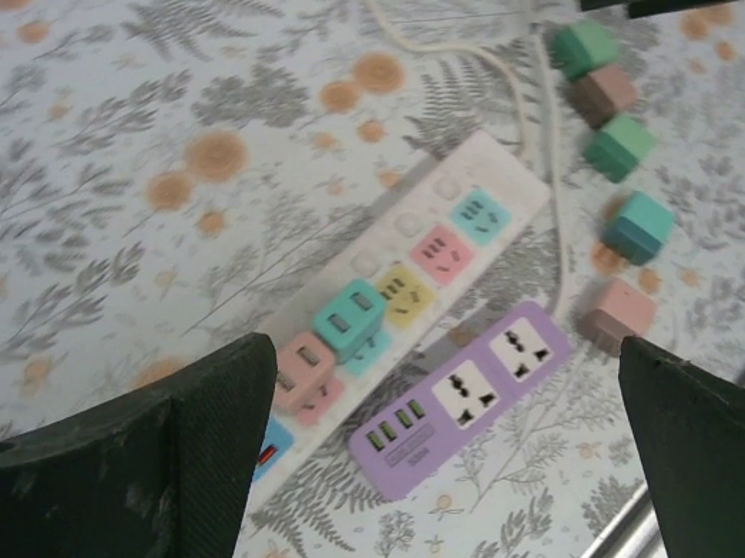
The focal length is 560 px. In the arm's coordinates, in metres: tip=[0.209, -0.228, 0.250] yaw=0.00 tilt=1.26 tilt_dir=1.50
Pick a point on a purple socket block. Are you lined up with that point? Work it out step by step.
Purple socket block: at (476, 387)
Where the gripper would land if lowered vertically: (377, 430)
Gap right in the image ≈ 0.063 m
Gap up in the image ≈ 0.029 m
Image right, in the arm's axes = (cos(yaw), sin(yaw)) = (cos(0.00), sin(0.00)) = (1.000, 0.000)
Image up, in the arm's axes = (-sin(yaw), cos(yaw)) = (0.000, 1.000)
Move = gap right × image right + gap up × image up = 0.063 × (1.000, 0.000) + 0.029 × (0.000, 1.000) = (0.063, 0.029) m
New position = tip + move = (0.209, -0.228) + (0.063, 0.029) = (0.272, -0.199) m
Distance to move = √(0.063² + 0.029²) = 0.069 m
Lined up (within 0.02 m)? 0.069 ≥ 0.02, so no
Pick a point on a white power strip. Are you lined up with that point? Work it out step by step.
White power strip: at (482, 182)
Where the gripper would land if lowered vertically: (377, 430)
Gap right in the image ≈ 0.067 m
Gap up in the image ≈ 0.178 m
Image right, in the arm's axes = (cos(yaw), sin(yaw)) = (cos(0.00), sin(0.00)) = (1.000, 0.000)
Image up, in the arm's axes = (-sin(yaw), cos(yaw)) = (0.000, 1.000)
Move = gap right × image right + gap up × image up = 0.067 × (1.000, 0.000) + 0.178 × (0.000, 1.000) = (0.067, 0.178) m
New position = tip + move = (0.209, -0.228) + (0.067, 0.178) = (0.276, -0.050) m
Distance to move = √(0.067² + 0.178²) = 0.190 m
Lined up (within 0.02 m)? 0.190 ≥ 0.02, so no
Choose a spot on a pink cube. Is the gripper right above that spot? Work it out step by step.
Pink cube: at (624, 311)
Where the gripper would land if lowered vertically: (377, 430)
Gap right in the image ≈ 0.175 m
Gap up in the image ≈ 0.090 m
Image right, in the arm's axes = (cos(yaw), sin(yaw)) = (cos(0.00), sin(0.00)) = (1.000, 0.000)
Image up, in the arm's axes = (-sin(yaw), cos(yaw)) = (0.000, 1.000)
Move = gap right × image right + gap up × image up = 0.175 × (1.000, 0.000) + 0.090 × (0.000, 1.000) = (0.175, 0.090) m
New position = tip + move = (0.209, -0.228) + (0.175, 0.090) = (0.384, -0.138) m
Distance to move = √(0.175² + 0.090²) = 0.197 m
Lined up (within 0.02 m)? 0.197 ≥ 0.02, so no
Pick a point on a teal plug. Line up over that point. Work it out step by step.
Teal plug: at (640, 228)
Where the gripper would land if lowered vertically: (377, 430)
Gap right in the image ≈ 0.195 m
Gap up in the image ≈ 0.157 m
Image right, in the arm's axes = (cos(yaw), sin(yaw)) = (cos(0.00), sin(0.00)) = (1.000, 0.000)
Image up, in the arm's axes = (-sin(yaw), cos(yaw)) = (0.000, 1.000)
Move = gap right × image right + gap up × image up = 0.195 × (1.000, 0.000) + 0.157 × (0.000, 1.000) = (0.195, 0.157) m
New position = tip + move = (0.209, -0.228) + (0.195, 0.157) = (0.404, -0.071) m
Distance to move = √(0.195² + 0.157²) = 0.250 m
Already lined up (within 0.02 m)? 0.250 ≥ 0.02, so no
